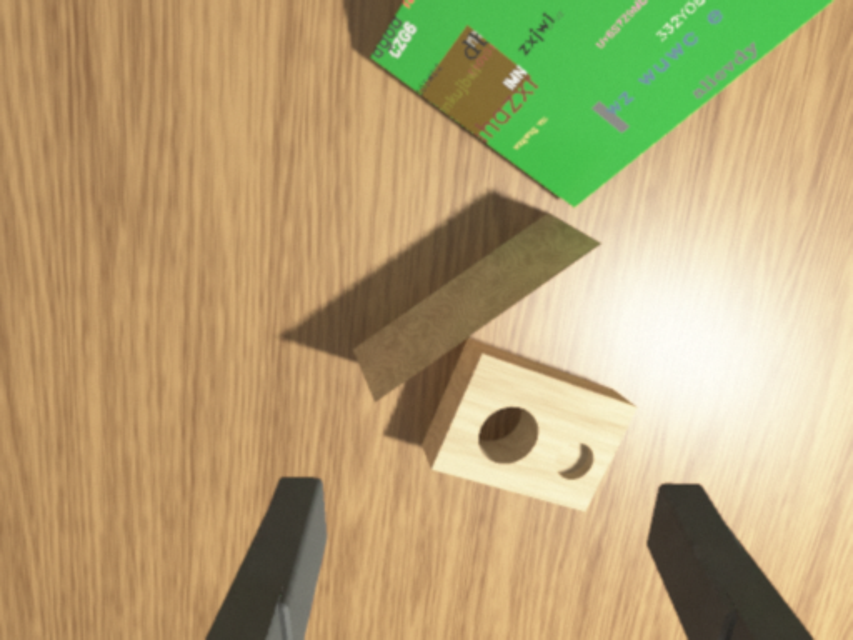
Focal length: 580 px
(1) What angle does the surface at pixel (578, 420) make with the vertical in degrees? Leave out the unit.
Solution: 90
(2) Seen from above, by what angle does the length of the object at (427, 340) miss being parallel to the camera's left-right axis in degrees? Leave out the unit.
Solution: 33
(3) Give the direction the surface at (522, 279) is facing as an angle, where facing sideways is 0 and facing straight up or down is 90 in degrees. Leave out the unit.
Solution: 13
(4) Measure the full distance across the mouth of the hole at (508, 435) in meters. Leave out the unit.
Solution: 0.038
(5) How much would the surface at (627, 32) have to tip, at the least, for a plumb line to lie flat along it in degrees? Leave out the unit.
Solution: 48
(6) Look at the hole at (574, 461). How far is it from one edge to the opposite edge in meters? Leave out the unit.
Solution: 0.026
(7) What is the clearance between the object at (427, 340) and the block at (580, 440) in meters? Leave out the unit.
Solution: 0.024
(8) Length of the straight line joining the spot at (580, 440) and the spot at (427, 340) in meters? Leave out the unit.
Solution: 0.121
